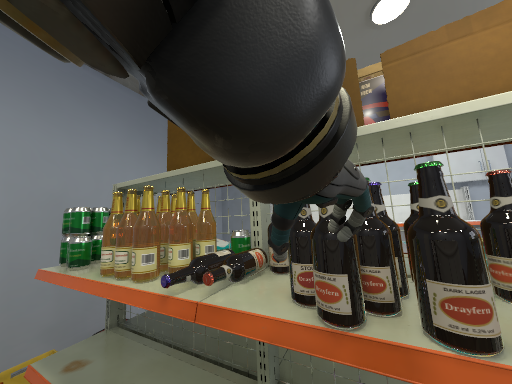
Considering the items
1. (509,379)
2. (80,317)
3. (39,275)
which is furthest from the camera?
(80,317)

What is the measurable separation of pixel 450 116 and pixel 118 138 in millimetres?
2717

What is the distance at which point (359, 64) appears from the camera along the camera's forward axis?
2.173 m

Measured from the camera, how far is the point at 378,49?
78.18 inches

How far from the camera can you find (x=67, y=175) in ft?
5.810

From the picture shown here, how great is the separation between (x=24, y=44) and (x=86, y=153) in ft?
3.109

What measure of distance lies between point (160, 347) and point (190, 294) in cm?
60.9

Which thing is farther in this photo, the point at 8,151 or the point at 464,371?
the point at 8,151

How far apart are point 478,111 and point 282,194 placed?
59.4 cm

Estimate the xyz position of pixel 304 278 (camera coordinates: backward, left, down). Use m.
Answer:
(-0.335, -0.085, 0.151)

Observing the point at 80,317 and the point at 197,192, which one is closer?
the point at 80,317

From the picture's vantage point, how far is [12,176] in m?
1.485

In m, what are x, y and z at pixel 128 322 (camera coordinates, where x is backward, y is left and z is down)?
(-1.005, 0.669, 0.685)

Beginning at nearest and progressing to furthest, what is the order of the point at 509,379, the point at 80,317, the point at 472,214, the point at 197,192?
the point at 509,379 < the point at 80,317 < the point at 472,214 < the point at 197,192

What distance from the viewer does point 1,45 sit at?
1.508 meters

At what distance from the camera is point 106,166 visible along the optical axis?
2.060 metres

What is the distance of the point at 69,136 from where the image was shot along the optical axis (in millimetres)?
1814

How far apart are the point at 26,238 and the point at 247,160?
235.1cm

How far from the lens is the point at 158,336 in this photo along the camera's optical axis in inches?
32.76

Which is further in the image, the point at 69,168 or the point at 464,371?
the point at 69,168

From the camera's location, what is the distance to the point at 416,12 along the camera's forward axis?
64.35 inches

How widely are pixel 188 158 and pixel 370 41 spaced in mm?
2221

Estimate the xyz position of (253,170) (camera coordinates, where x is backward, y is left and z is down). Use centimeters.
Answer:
(-8.0, 0.1, -0.9)
